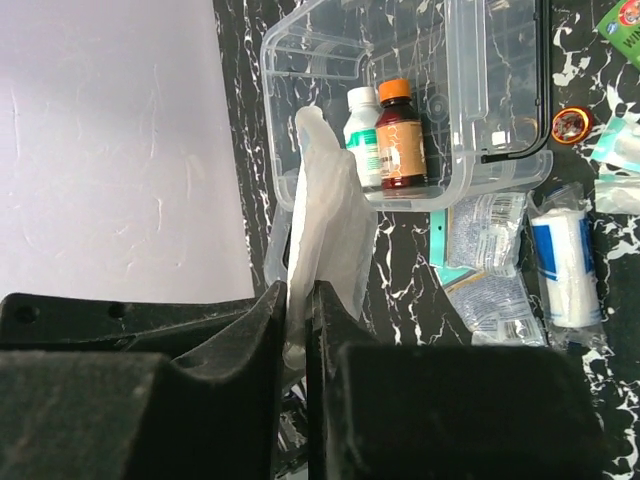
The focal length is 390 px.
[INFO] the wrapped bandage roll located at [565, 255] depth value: 0.267 m.
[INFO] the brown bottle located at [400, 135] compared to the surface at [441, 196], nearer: The surface at [441, 196].
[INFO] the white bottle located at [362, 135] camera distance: 0.390 m.
